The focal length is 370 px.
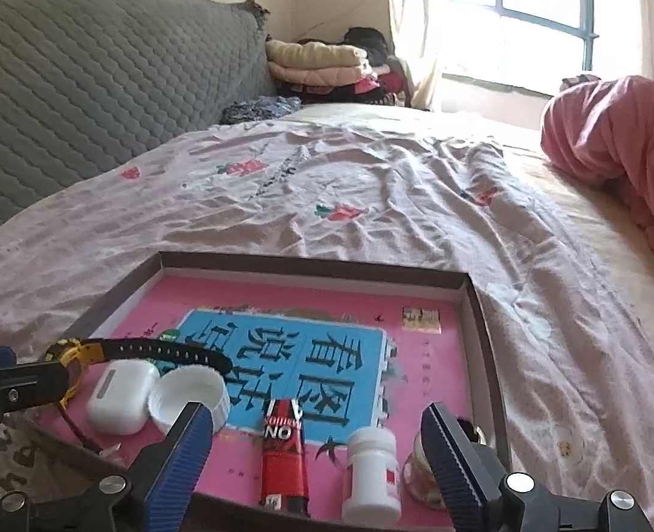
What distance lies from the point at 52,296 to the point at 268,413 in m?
0.297

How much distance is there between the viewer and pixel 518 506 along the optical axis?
0.198ft

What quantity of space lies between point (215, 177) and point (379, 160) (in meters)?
0.310

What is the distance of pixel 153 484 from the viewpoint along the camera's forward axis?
67mm

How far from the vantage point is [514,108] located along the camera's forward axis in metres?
2.425

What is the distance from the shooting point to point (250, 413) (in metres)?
0.213

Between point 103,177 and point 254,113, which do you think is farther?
point 254,113

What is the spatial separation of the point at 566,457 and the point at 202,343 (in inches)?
10.86

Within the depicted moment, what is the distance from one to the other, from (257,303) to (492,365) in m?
0.200

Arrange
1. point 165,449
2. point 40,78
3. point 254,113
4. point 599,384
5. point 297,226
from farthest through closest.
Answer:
point 254,113
point 40,78
point 297,226
point 599,384
point 165,449

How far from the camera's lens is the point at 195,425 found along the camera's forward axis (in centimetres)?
9.6

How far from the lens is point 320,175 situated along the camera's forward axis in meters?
0.622

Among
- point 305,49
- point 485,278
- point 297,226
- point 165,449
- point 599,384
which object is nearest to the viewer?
point 165,449

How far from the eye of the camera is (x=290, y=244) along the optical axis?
42.5 cm

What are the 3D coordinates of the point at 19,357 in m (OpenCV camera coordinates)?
(-0.289, 0.076, 0.255)

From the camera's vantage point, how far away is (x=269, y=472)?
16.5 centimetres

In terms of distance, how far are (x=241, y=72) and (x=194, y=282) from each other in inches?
55.77

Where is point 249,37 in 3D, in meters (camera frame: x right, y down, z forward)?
(-0.356, -1.101, 1.516)

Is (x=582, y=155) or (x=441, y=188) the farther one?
(x=582, y=155)

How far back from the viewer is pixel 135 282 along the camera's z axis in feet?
1.065

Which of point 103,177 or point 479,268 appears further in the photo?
point 103,177

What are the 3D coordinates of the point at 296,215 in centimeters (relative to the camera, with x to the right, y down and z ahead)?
(-3.9, -6.5, 47.4)

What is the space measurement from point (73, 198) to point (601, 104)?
108.8 centimetres
